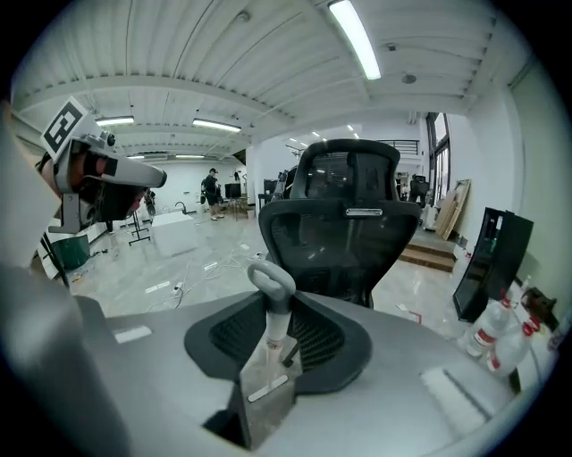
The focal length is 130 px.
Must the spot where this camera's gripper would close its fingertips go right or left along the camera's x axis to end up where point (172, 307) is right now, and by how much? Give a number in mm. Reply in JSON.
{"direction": "left", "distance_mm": 1148}

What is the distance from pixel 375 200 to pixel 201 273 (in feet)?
6.813

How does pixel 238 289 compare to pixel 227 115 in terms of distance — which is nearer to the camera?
pixel 238 289

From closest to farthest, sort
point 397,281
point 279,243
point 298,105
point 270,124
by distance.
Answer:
point 279,243 < point 397,281 < point 298,105 < point 270,124

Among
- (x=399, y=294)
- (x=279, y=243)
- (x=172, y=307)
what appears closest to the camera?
(x=279, y=243)

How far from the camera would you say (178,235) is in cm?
213.8

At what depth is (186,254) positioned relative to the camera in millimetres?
2156

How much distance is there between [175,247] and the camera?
7.009 feet

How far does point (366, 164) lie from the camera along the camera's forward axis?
0.905ft

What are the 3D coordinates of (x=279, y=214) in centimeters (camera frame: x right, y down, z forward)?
(-1.3, -3.3, 37.4)

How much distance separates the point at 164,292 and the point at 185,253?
1112mm

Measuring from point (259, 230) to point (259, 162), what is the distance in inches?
104.40

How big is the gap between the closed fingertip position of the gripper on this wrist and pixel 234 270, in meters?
1.894

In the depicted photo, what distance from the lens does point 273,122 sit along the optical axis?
3.272 metres

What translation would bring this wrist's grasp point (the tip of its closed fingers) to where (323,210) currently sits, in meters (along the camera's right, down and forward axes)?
(0.111, -0.096, 0.233)

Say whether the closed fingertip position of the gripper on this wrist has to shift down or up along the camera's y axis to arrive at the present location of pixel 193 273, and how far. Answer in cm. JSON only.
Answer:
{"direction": "down", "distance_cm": 61.3}

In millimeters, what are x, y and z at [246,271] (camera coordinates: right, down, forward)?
(-514, 619, 1763)

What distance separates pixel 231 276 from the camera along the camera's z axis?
5.449ft

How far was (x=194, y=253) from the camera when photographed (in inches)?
88.18

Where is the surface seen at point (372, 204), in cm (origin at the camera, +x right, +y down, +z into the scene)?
(21.9, -5.4, 29.8)

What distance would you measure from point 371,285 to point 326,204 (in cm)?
48.5

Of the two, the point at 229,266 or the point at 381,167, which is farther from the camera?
the point at 229,266

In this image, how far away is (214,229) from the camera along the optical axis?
3571 millimetres

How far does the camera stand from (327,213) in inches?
13.43

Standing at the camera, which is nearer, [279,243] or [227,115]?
[279,243]

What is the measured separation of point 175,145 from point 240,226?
4.261 m

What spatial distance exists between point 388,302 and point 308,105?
152.34 inches
